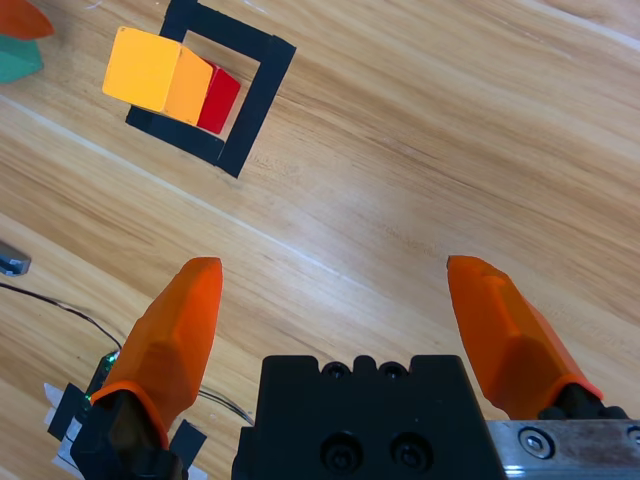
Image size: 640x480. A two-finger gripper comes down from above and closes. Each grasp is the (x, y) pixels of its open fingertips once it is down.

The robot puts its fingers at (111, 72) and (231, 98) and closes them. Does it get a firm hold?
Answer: Yes

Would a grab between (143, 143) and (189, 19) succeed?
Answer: Yes

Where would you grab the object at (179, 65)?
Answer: [[150, 150], [188, 14]]

